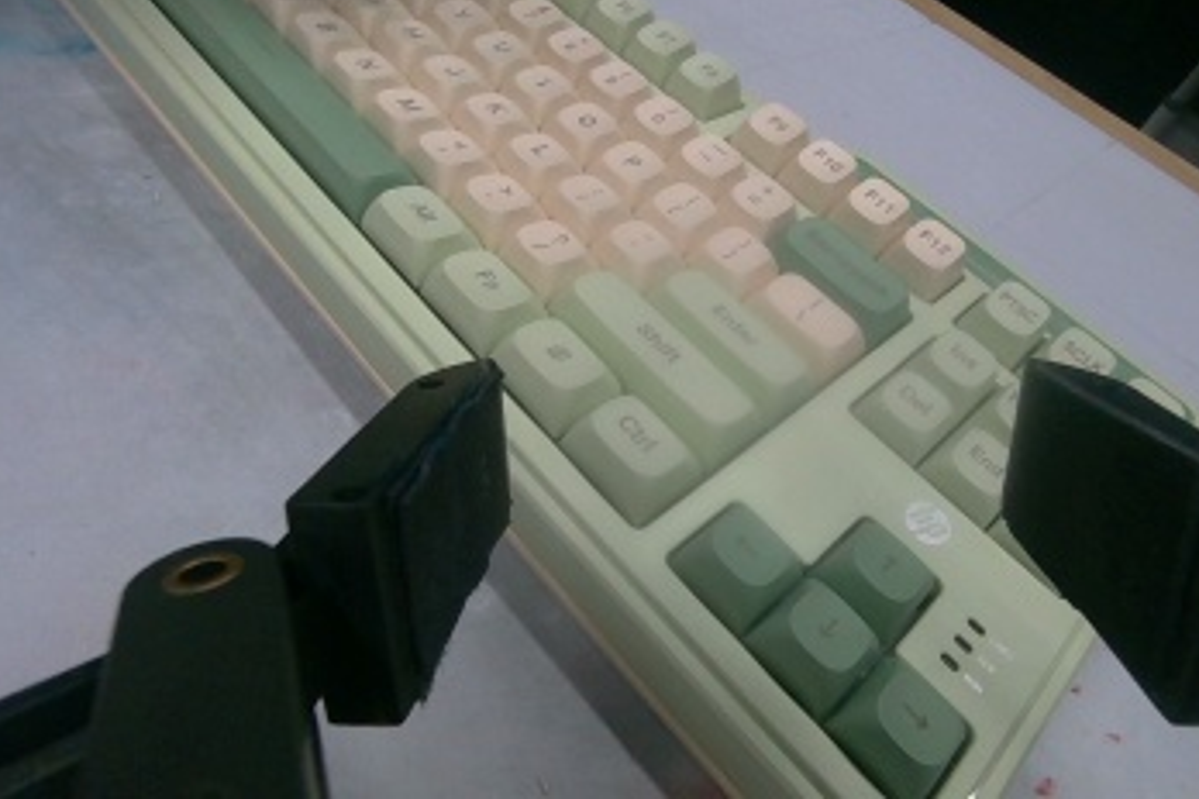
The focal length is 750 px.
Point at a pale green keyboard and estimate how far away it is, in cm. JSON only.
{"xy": [515, 177], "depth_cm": 18.3}
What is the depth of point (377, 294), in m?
0.155
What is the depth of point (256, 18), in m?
0.193
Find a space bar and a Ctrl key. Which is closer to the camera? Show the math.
Space bar: pixel (353, 163), depth ≈ 16.7 cm
Ctrl key: pixel (625, 445), depth ≈ 13.9 cm
Compare the depths: 13.9 < 16.7
Closer: Ctrl key
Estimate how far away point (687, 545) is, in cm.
13.4
